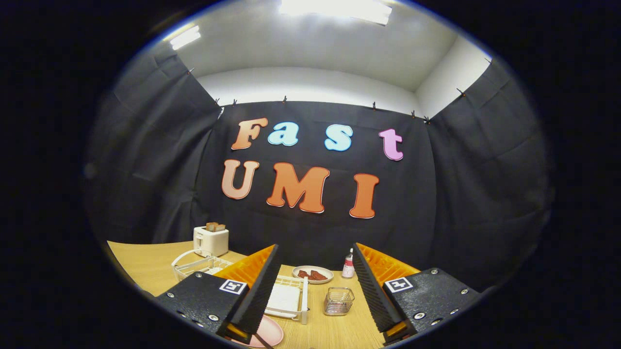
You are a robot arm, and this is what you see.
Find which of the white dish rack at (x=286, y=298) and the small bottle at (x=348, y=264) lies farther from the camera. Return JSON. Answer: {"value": "small bottle"}
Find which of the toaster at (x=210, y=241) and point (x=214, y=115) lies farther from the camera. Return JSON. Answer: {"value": "point (x=214, y=115)"}
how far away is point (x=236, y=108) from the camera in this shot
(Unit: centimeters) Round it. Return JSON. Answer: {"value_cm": 125}
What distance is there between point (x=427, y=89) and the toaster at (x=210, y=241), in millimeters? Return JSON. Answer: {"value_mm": 2425}
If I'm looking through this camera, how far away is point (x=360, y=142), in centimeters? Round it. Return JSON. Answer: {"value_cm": 98}
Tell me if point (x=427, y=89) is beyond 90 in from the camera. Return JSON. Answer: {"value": false}
